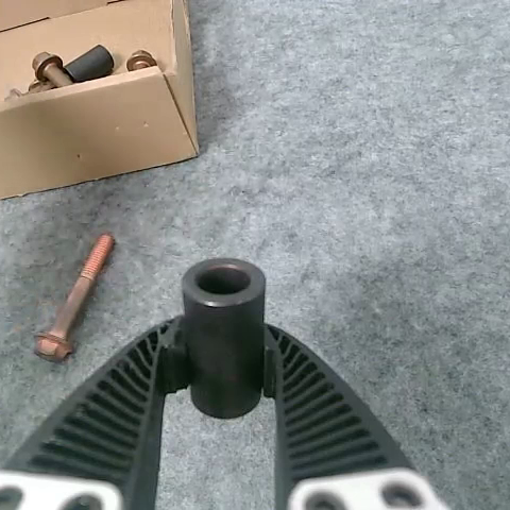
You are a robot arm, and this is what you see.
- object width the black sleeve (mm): 20
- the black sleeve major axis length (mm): 43
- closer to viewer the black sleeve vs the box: black sleeve
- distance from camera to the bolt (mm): 257
